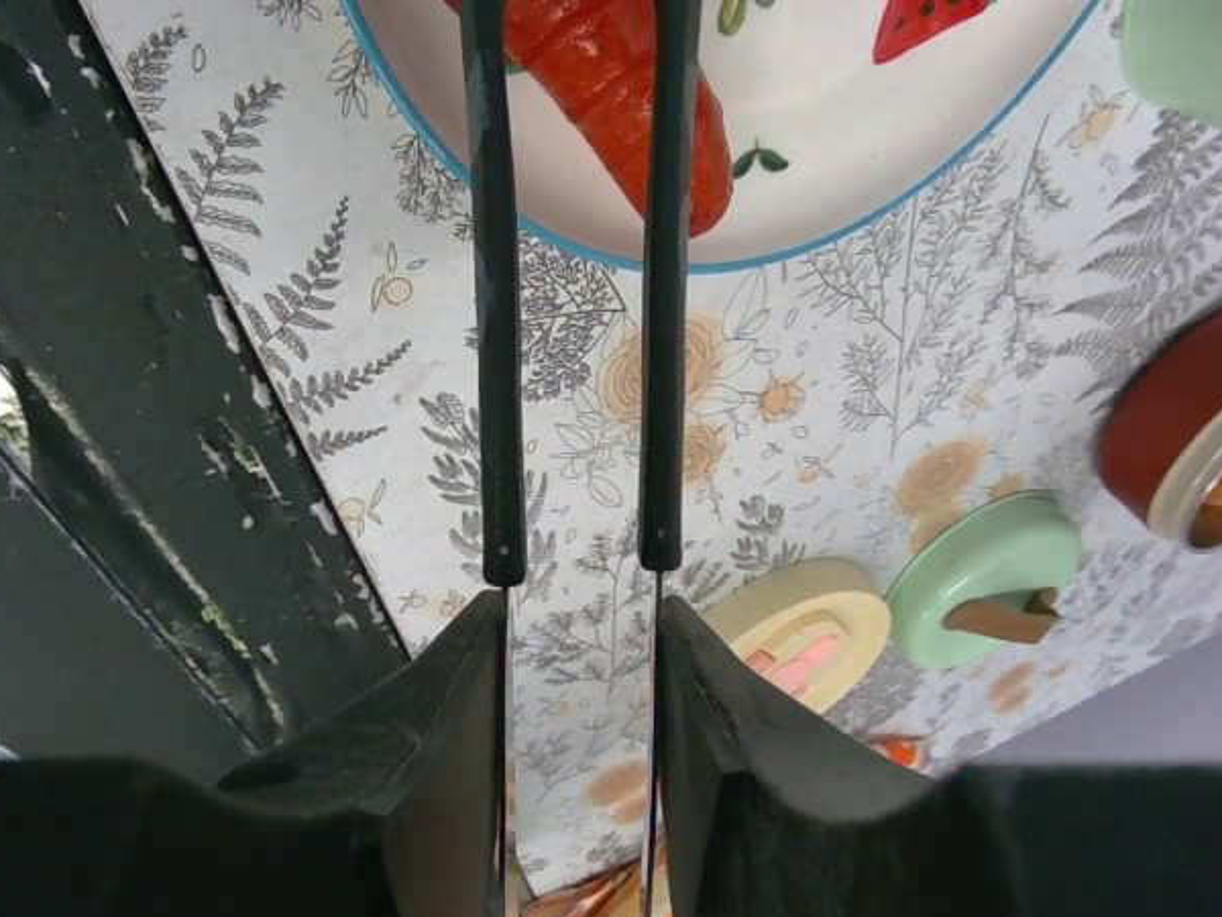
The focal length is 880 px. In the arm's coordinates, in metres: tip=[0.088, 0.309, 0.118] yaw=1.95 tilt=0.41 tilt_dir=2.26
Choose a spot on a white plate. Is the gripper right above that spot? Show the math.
White plate: pixel (866, 123)
Spot straight below the gripper: (414, 291)
Offset right in the picture ≈ 0.125 m
Offset up in the picture ≈ 0.028 m
Picture right, in the arm's axes = (cos(yaw), sin(yaw)) = (cos(1.95), sin(1.95)) = (-0.370, 0.929)
Picture up, in the arm's axes = (-sin(yaw), cos(yaw)) = (-0.929, -0.370)
Move = offset right × picture right + offset up × picture up = 0.125 × (-0.370, 0.929) + 0.028 × (-0.929, -0.370) = (-0.072, 0.106) m
New position = tip + move = (0.088, 0.309) + (-0.072, 0.106) = (0.016, 0.415) m
Distance to move = √((-0.072)² + 0.106²) = 0.128 m
Lined up (within 0.02 m)? 0.128 ≥ 0.02, so no
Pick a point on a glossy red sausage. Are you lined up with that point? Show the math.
Glossy red sausage: pixel (579, 41)
Spot straight below the gripper: (414, 291)
Offset right in the picture ≈ 0.031 m
Offset up in the picture ≈ 0.065 m
Picture right, in the arm's axes = (cos(yaw), sin(yaw)) = (cos(1.95), sin(1.95)) = (-0.370, 0.929)
Picture up, in the arm's axes = (-sin(yaw), cos(yaw)) = (-0.929, -0.370)
Move = offset right × picture right + offset up × picture up = 0.031 × (-0.370, 0.929) + 0.065 × (-0.929, -0.370) = (-0.072, 0.005) m
New position = tip + move = (0.088, 0.309) + (-0.072, 0.005) = (0.016, 0.314) m
Distance to move = √((-0.072)² + 0.005²) = 0.072 m
Lined up (within 0.02 m)? 0.072 ≥ 0.02, so no
